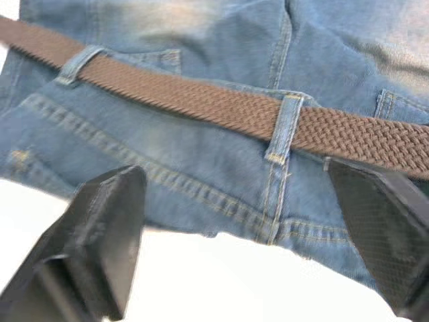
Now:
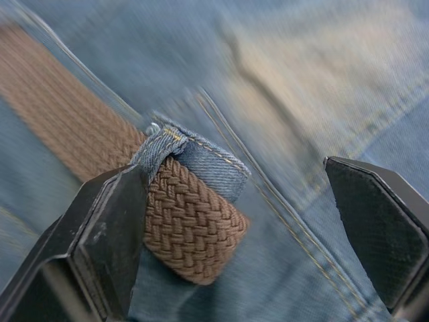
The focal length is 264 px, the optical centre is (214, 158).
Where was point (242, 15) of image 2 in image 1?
out of view
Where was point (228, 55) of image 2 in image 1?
out of view
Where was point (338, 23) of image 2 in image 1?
out of view
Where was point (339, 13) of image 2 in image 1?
out of view
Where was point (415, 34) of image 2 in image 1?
out of view
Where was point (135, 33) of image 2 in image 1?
out of view
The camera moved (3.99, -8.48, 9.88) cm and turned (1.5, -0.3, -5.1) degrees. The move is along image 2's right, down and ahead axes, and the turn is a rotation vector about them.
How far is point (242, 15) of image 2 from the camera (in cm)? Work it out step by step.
Same point in image 1: out of view, so can't triangulate
Depth ≈ 17.5 cm
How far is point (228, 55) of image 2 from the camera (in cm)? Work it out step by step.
Same point in image 1: out of view, so can't triangulate
Depth ≈ 15.9 cm
